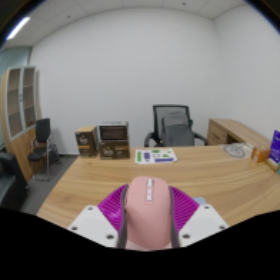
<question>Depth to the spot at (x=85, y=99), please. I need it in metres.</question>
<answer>1.691 metres</answer>
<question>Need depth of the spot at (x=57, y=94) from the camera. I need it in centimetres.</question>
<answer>164.5 centimetres</answer>
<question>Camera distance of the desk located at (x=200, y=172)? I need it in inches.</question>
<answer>18.8 inches</answer>
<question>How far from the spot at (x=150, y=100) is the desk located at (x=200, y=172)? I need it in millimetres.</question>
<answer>1414 millimetres</answer>
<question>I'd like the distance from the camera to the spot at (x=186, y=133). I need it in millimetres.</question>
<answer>1226 millimetres</answer>
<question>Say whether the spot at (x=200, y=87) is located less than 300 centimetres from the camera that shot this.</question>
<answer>Yes</answer>
